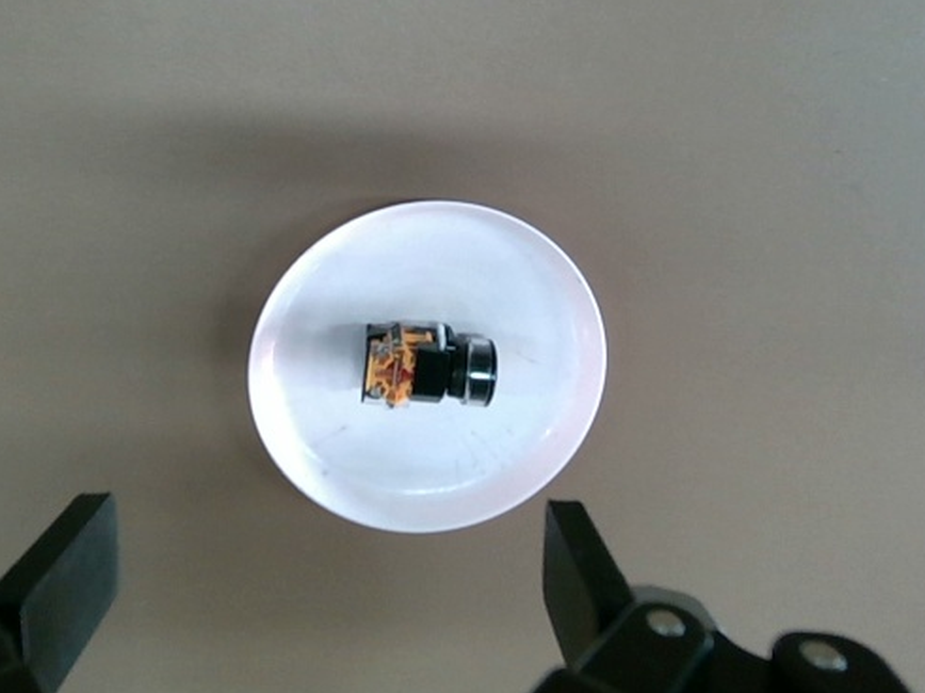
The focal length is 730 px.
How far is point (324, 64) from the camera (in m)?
0.344
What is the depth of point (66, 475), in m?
0.389
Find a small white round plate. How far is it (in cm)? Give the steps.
Pixel: (421, 466)
Endpoints: (249, 367), (603, 367)
Size in pixels = 603 - 249 = 354 px
Actual size ≈ 18.4 cm
Depth = focal length * actual size / size in pixels = 730 * 18.4 / 354 = 37.9 cm
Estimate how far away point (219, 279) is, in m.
0.368
